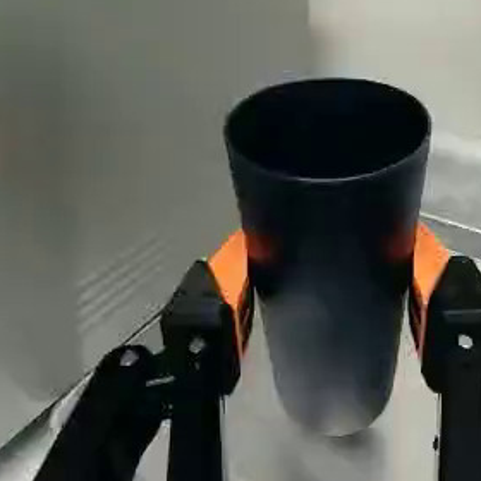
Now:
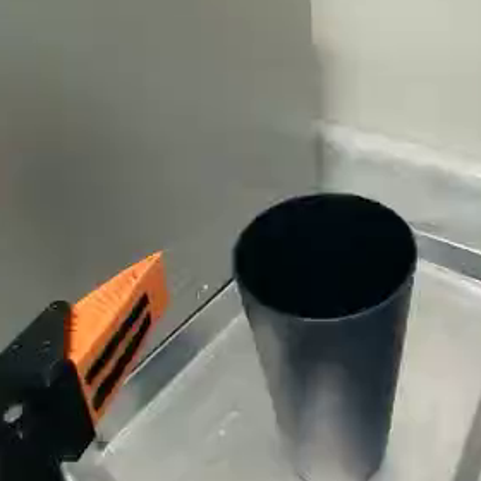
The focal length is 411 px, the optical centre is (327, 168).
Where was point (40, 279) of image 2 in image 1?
[36, 236]
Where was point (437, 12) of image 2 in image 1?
out of view
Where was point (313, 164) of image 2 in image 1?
hidden
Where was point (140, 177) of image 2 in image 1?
[137, 140]
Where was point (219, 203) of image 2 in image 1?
[216, 175]
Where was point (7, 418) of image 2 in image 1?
on the gripper
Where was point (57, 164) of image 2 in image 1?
[54, 118]
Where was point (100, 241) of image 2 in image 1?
[97, 202]
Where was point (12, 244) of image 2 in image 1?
[9, 197]
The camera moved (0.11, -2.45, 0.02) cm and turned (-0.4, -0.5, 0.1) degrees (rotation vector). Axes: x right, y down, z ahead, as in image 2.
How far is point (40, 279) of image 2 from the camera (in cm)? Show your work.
In image 1: (36, 236)
Lens distortion: small
Corrected for the turn = (36, 236) rotated by (0.4, 0.5, -0.1) degrees = (42, 233)
Shift in y = 233 - 279 = -46 px
Pixels from centre = 233 - 168 = 65 px
Depth = (focal length * move down - pixels from centre * move ahead) / shift = (411 * (-2.45) - 65 * 0.02) / (-46) = (-1006.95 - 1.3) / (-46) = -1008.25 / (-46) = 21.9 cm
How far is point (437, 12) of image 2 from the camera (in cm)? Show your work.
In image 1: out of view, so can't triangulate
Depth ~ 37.1 cm
